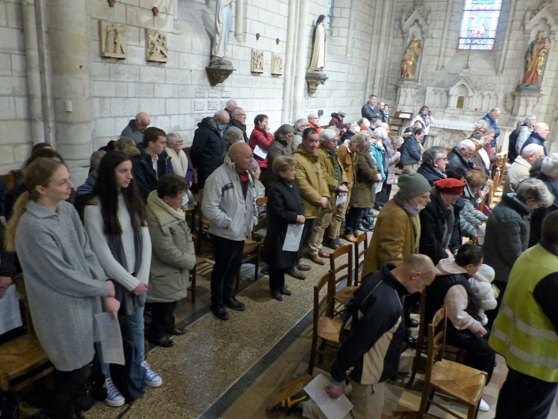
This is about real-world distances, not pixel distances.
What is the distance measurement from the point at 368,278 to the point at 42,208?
1706mm

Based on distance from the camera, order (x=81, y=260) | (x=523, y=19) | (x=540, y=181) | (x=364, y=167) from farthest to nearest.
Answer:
1. (x=523, y=19)
2. (x=364, y=167)
3. (x=540, y=181)
4. (x=81, y=260)

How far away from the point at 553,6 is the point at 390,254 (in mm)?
13112

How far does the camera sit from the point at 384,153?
646 cm

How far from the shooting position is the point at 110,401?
2.60 metres

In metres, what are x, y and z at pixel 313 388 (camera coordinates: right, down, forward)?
(0.20, 1.04, 2.40)

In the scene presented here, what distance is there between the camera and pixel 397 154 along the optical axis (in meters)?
6.95

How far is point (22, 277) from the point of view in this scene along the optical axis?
287 centimetres

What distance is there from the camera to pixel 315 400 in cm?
235

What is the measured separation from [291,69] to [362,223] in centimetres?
468

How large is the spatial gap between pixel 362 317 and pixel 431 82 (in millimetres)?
14119

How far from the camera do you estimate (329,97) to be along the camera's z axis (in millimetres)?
11984

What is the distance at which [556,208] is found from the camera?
154 inches

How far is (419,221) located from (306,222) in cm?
172

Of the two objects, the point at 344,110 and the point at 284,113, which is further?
the point at 344,110

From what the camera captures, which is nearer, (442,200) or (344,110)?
(442,200)

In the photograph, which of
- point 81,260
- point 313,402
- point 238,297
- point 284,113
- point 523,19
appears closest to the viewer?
point 81,260

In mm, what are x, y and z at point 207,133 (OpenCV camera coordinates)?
(-954, -1001, 5473)

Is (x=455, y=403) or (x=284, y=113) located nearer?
(x=455, y=403)

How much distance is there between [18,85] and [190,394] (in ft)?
12.3

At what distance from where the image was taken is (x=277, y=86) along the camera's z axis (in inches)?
366

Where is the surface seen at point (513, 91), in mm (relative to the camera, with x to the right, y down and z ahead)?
(7449, -3755, 13109)

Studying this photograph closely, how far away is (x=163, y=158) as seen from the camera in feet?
13.9
